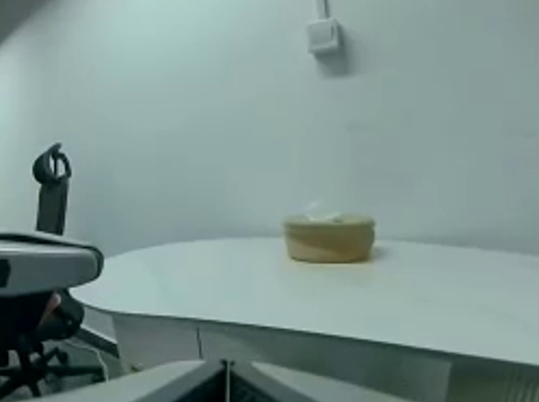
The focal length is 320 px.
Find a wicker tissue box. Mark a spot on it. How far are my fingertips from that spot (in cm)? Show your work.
Where the fingertips would meet: at (212, 357), depth ≈ 10.7 cm
Wicker tissue box: at (327, 236), depth ≈ 70.9 cm
Ahead = object depth - fingertip depth = 70.9 - 10.7 = 60.2 cm
Right of the fingertips ≈ 22.0 cm
Down from the fingertips ≈ 1.9 cm
Total distance = √(ahead² + right² + down²) = √(60.2² + 22.0² + 1.9²) = 64.1 cm
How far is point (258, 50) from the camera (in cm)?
99.1
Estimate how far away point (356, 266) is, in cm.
66.7
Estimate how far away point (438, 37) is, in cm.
70.6
